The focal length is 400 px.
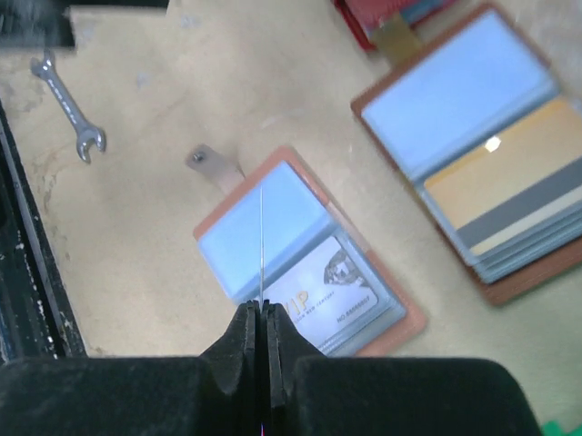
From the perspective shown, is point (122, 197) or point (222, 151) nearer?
point (222, 151)

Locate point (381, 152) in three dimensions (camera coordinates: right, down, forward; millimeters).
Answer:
(60, -44, 268)

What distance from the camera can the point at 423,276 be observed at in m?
0.25

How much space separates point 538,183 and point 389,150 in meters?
0.09

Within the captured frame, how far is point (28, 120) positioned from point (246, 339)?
0.47 meters

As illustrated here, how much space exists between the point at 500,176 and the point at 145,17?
349mm

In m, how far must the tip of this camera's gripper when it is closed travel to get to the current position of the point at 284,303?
0.12

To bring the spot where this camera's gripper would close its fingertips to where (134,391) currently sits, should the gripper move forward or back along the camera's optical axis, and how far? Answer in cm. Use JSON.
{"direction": "back", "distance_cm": 11.6}

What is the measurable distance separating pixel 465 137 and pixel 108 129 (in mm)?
320

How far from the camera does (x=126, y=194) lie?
1.183 ft

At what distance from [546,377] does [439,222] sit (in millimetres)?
102

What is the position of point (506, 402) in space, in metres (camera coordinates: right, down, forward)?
(0.017, 0.015, 0.032)

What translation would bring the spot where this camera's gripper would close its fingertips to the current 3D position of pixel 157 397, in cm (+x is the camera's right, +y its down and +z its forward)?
(0.0, -1.4, -11.7)

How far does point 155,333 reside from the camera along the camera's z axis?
328mm

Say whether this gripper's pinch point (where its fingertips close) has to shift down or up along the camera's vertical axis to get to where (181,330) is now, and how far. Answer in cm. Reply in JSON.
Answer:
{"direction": "down", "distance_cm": 6.4}

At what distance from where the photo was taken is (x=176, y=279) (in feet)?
1.07

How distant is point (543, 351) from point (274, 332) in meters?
0.20

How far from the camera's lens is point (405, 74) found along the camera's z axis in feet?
0.86

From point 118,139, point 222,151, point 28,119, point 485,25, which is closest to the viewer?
point 485,25

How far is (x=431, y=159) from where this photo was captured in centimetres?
25.0

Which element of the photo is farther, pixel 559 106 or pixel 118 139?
pixel 118 139

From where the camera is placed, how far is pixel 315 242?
0.27 m

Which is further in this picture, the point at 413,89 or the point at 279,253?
the point at 279,253

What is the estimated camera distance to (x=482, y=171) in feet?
0.77

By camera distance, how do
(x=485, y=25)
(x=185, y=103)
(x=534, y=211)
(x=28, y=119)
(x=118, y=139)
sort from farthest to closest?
(x=28, y=119)
(x=118, y=139)
(x=185, y=103)
(x=485, y=25)
(x=534, y=211)

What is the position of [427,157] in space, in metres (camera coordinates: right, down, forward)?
(0.085, -0.038, 0.251)

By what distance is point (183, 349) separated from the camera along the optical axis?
315mm
